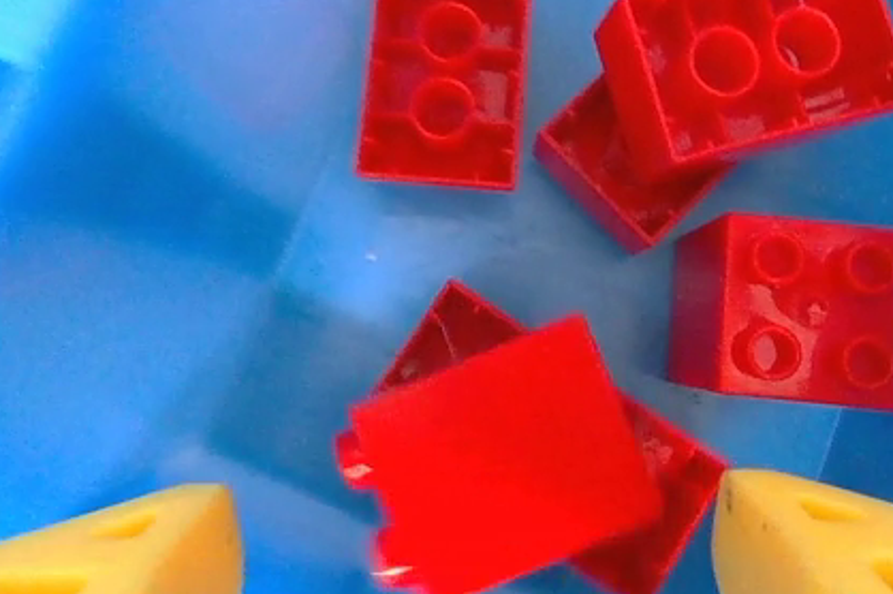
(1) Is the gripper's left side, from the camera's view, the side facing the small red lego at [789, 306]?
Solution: No.
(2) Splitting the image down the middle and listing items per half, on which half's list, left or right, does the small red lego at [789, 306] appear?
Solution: Right.
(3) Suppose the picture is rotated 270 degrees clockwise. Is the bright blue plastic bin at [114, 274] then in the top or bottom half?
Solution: Bottom.
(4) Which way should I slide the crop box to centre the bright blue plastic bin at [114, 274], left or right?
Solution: Left.
